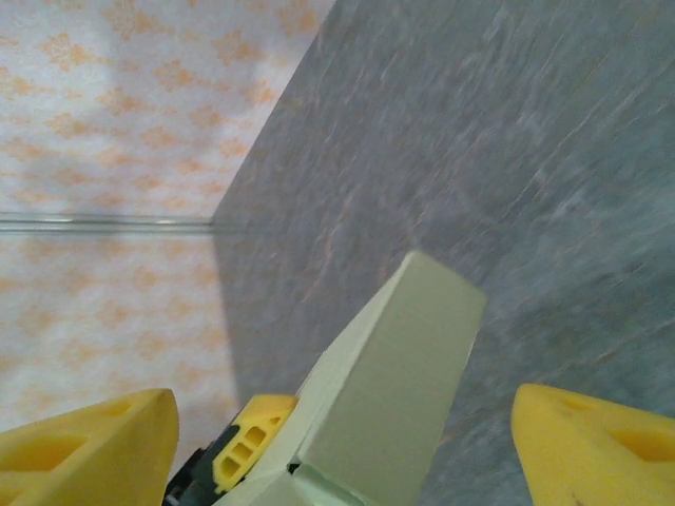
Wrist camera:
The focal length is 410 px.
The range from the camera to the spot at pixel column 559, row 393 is 84 millimetres.
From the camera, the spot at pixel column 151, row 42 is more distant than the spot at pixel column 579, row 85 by 243 millimetres.
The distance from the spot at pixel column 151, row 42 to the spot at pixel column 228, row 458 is 496 millimetres.
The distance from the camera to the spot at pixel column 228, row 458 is 246 millimetres.
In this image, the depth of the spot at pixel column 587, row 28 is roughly 262 millimetres.
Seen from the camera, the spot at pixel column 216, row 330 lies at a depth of 903 millimetres.
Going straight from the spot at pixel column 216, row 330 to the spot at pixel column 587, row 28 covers 837 millimetres.
